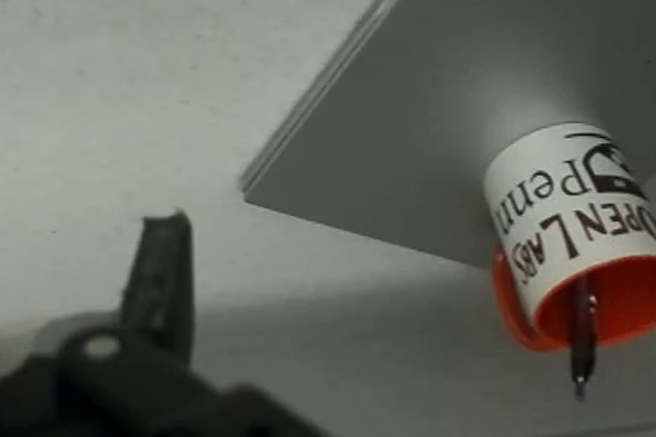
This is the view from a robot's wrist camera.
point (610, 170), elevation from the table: 0.045 m.
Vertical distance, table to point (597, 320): 0.094 m.
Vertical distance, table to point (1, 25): 0.000 m.
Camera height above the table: 0.373 m.
